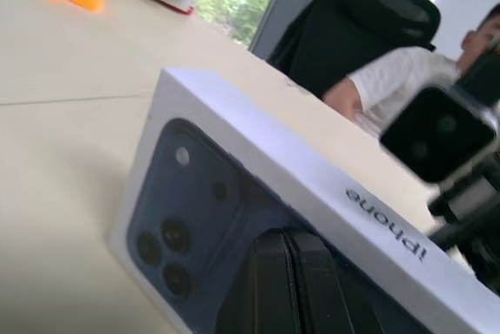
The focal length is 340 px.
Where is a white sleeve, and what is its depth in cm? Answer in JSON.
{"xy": [378, 80], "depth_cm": 96.1}
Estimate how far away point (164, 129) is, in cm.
12.0
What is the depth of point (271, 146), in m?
0.108
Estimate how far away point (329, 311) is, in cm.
6.3
